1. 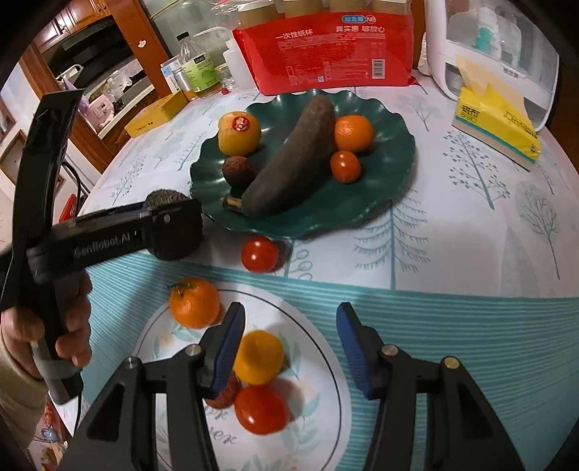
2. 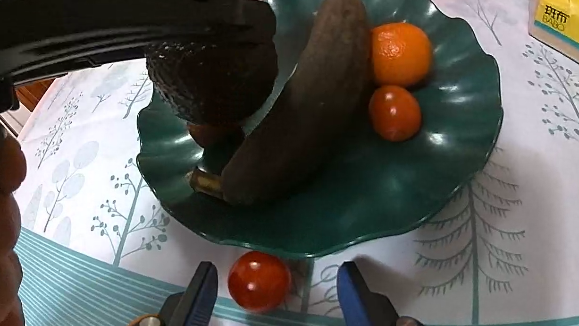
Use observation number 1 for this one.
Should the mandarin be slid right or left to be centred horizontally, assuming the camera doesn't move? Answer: right
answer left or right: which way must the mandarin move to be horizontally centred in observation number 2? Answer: left
